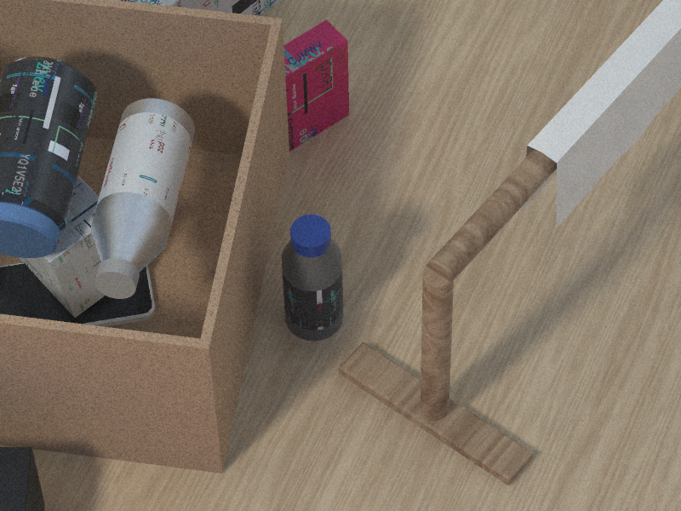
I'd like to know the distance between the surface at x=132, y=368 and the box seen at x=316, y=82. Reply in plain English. Around 0.34 m.
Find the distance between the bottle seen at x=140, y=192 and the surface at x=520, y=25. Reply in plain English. 0.43 m or so.
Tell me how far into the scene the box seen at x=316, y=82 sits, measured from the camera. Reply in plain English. Roughly 2.01 m.
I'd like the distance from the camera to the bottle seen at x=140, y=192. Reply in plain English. 1.85 m, roughly.
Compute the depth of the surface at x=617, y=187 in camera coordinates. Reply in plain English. Roughly 2.03 m from the viewpoint.
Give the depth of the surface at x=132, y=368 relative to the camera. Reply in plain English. It's 1.78 m away.
